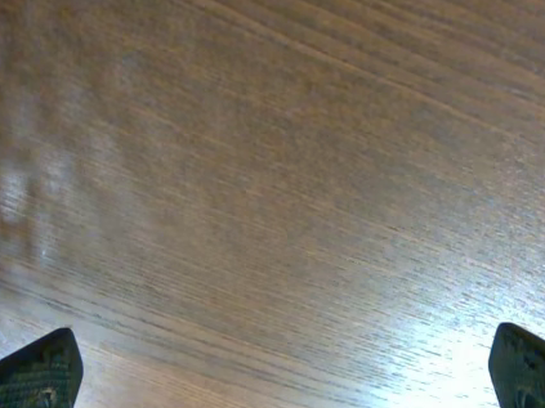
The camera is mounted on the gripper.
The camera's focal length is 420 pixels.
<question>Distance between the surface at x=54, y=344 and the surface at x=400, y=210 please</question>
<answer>133 millimeters.</answer>
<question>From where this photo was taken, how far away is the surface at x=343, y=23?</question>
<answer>152 millimeters.</answer>
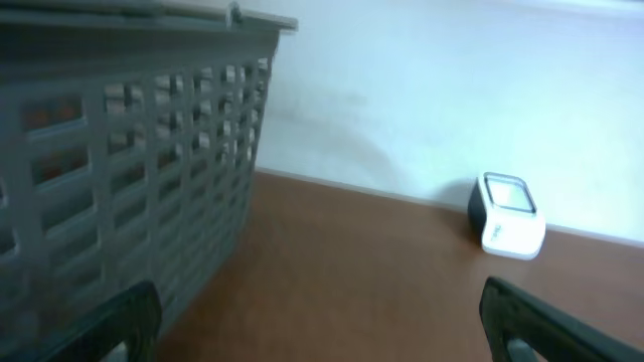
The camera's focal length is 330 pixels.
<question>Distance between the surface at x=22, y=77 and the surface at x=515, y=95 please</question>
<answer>623 millimeters.</answer>
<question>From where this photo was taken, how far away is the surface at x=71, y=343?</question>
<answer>62 millimeters.</answer>
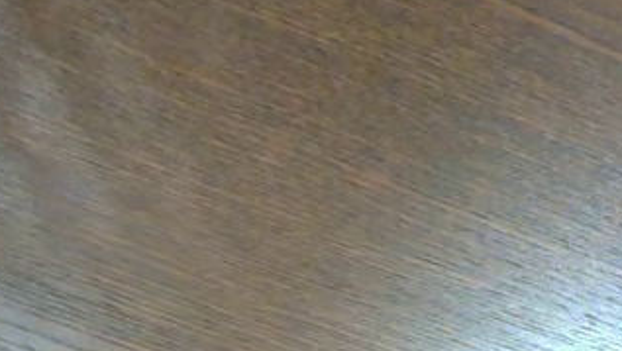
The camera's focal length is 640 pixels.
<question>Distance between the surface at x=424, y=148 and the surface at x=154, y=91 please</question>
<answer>77 millimeters.</answer>
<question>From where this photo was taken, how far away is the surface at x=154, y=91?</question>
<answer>179 millimeters.</answer>
